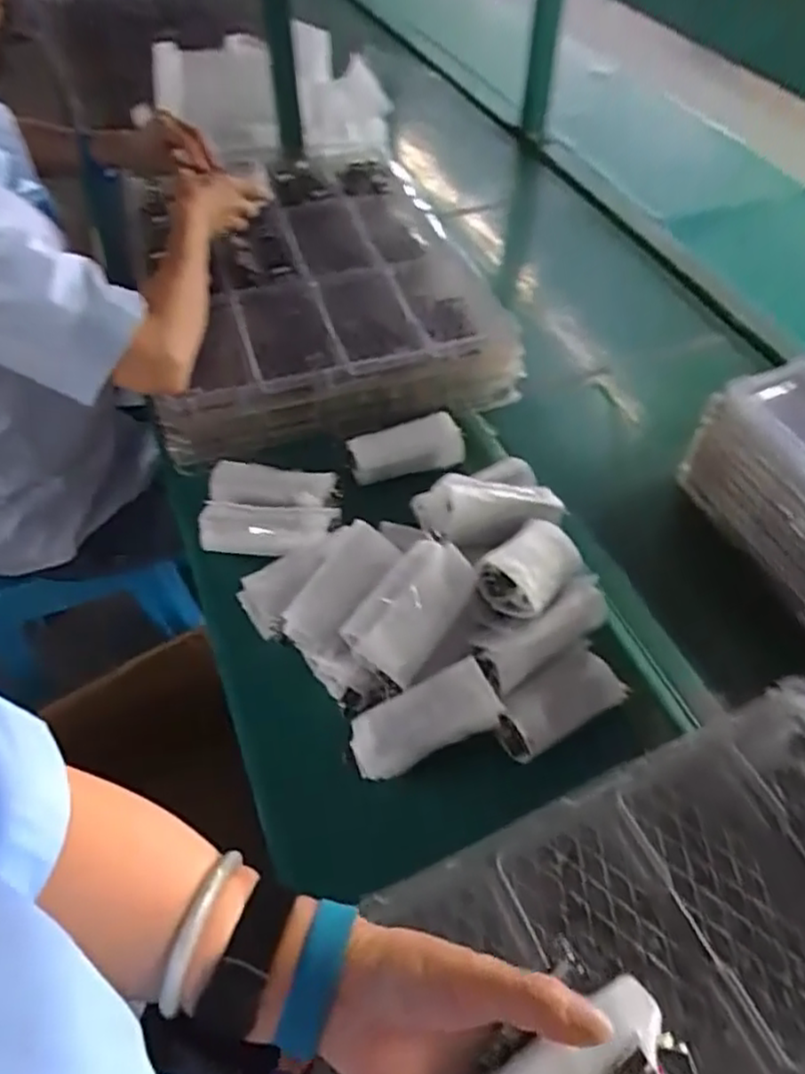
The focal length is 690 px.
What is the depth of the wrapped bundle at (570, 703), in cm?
56.3
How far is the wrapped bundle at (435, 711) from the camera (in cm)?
53.0
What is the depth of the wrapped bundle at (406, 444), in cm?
73.2
